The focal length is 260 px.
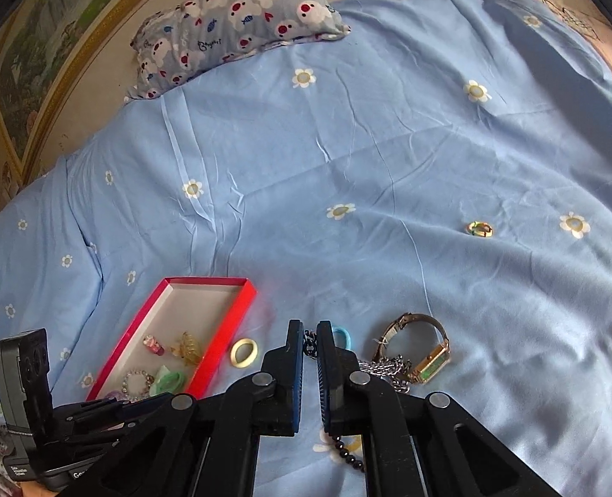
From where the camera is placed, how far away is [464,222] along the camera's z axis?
10.58 inches

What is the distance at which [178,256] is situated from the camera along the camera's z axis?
544 mm

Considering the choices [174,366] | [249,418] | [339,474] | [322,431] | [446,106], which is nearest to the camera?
[249,418]

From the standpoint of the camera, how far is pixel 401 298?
0.756 ft

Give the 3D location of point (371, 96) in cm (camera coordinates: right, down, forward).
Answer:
(11.8, -27.7, 40.6)

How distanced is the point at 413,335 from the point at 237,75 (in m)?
0.568

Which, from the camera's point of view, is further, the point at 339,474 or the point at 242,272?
the point at 242,272

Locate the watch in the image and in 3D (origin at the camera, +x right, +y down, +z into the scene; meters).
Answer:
(421,350), at (0.096, 0.084, 0.190)

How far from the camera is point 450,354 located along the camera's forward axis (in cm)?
17.3

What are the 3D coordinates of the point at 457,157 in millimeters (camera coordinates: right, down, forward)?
(234, -144, 339)

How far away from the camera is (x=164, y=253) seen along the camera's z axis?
1.850 feet

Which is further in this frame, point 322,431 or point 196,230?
point 196,230

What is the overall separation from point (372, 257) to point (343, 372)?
0.723 feet

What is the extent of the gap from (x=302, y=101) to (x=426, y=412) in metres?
0.517

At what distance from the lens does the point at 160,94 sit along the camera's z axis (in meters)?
0.509

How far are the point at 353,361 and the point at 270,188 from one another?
439mm

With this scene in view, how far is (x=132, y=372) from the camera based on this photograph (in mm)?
306

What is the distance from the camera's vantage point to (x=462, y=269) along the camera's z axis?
22.0 centimetres
